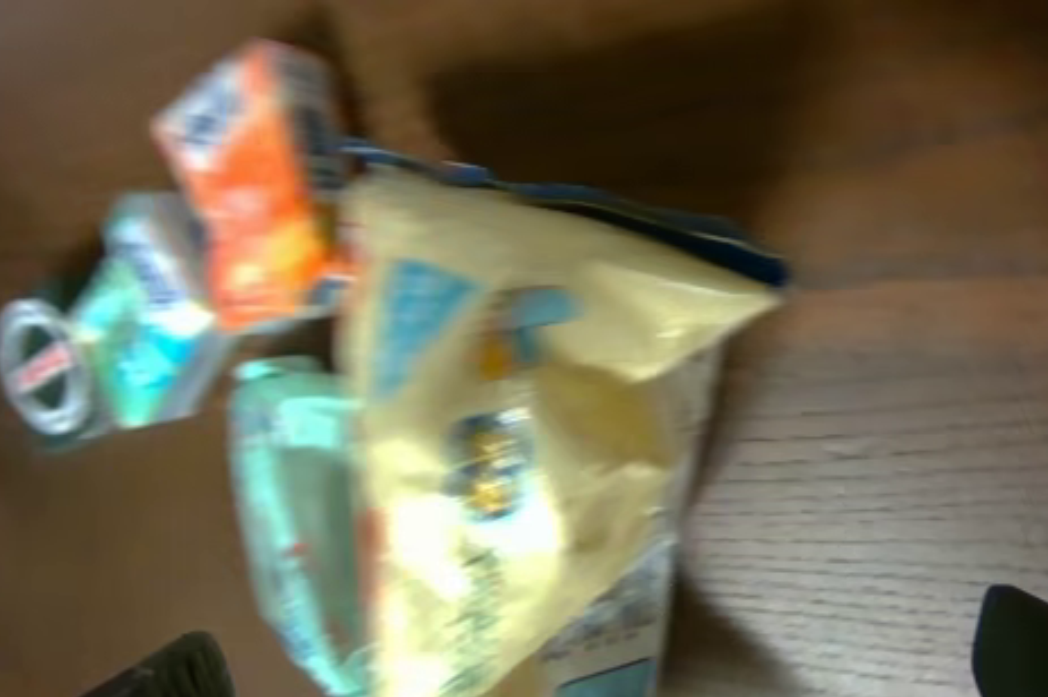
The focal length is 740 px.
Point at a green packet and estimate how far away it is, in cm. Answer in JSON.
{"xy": [290, 408], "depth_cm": 20.6}
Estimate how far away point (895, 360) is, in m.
0.164
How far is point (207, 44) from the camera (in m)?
0.245
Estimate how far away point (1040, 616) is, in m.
0.083
